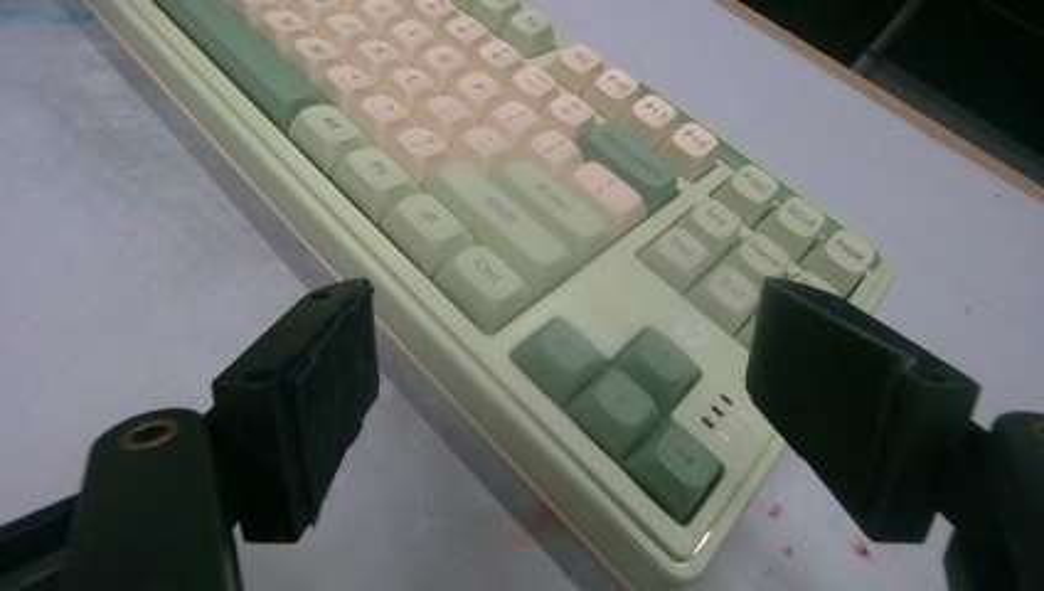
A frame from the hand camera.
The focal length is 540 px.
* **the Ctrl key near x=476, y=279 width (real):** 2.2 centimeters.
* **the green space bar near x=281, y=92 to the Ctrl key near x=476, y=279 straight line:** 9.1 centimeters.
